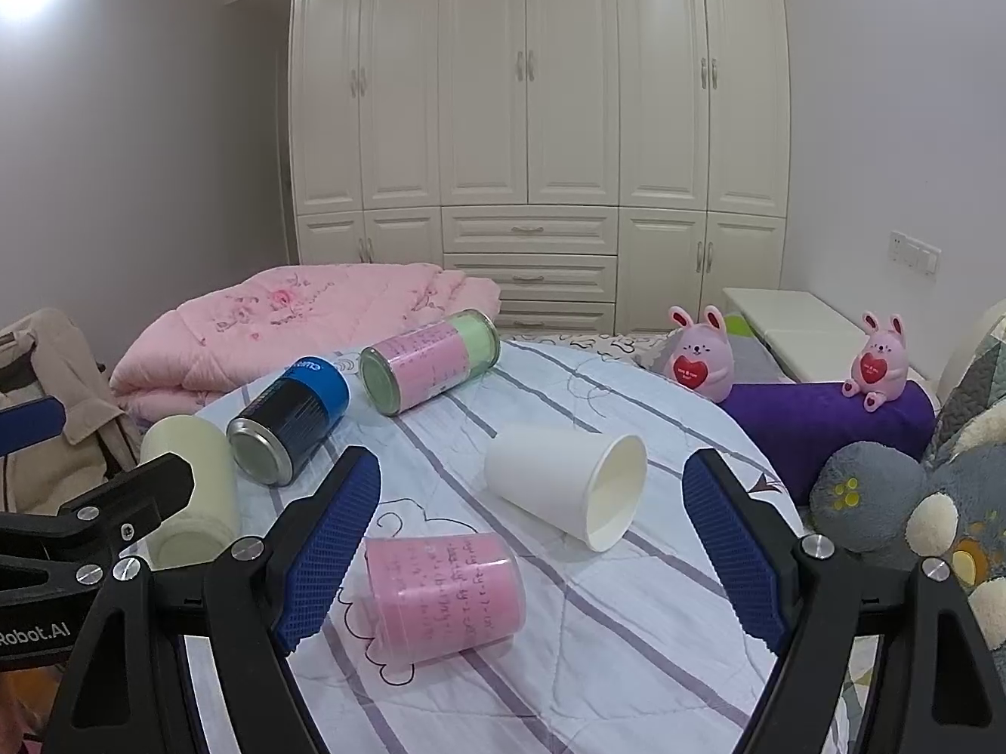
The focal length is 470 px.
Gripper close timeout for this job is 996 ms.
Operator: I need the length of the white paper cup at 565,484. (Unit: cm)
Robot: 10.4cm
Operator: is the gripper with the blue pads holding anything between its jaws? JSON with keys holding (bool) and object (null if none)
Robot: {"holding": false, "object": null}
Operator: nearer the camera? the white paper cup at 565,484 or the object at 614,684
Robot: the object at 614,684
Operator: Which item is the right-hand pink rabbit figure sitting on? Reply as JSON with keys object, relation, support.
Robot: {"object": "right pink rabbit figure", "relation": "on", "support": "purple cushion-like roll"}
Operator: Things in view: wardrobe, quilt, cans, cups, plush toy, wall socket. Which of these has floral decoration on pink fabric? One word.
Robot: quilt
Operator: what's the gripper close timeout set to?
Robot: 996 ms
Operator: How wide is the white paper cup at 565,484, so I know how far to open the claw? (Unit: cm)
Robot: 6.2cm
